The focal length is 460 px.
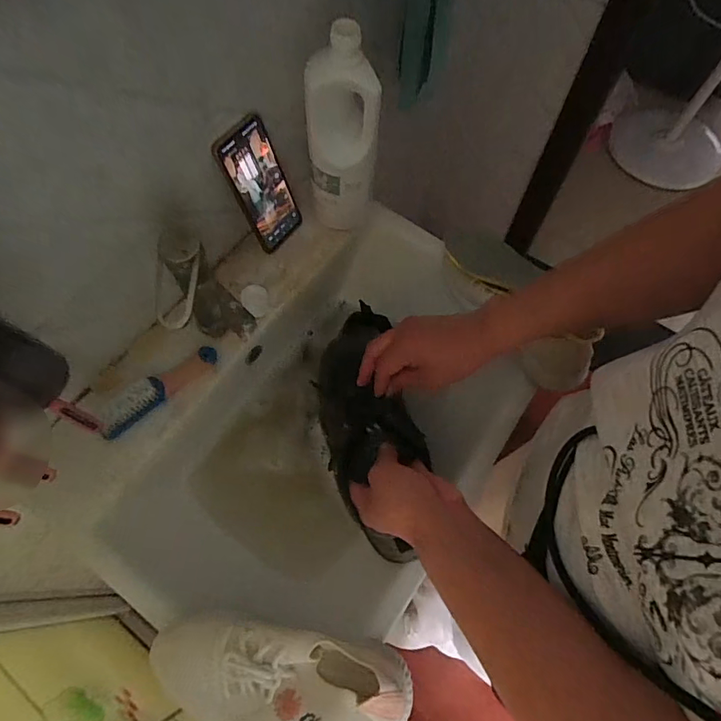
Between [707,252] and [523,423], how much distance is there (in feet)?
1.023

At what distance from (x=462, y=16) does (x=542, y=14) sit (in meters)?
0.151

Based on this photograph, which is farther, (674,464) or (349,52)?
(349,52)

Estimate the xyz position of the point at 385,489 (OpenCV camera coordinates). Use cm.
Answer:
(2.2, 11.1, 39.3)

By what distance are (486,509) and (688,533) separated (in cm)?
41.6

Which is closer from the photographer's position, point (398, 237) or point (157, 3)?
point (157, 3)

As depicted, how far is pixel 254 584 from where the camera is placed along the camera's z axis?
0.583m

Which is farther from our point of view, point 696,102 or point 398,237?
point 696,102

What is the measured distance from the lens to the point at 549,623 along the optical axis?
0.947 feet

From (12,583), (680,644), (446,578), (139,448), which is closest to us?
(680,644)

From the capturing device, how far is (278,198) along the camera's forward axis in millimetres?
641

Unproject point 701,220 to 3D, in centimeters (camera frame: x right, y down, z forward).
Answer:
(25.8, -10.6, 34.6)

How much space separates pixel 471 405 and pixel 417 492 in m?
0.266

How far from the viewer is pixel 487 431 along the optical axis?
0.622m

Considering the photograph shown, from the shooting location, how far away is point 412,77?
79.9 centimetres

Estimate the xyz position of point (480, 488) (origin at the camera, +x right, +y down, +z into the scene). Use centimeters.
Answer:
(16.0, 17.2, 61.1)

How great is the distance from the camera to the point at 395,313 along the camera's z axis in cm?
79.1

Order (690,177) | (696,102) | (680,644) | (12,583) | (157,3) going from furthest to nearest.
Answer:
(690,177) > (696,102) > (12,583) > (157,3) > (680,644)

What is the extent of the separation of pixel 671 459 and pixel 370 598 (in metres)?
0.414

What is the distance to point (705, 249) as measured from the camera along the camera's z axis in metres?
0.348

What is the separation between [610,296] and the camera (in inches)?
15.28

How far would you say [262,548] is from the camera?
611 millimetres

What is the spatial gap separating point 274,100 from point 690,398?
593 mm
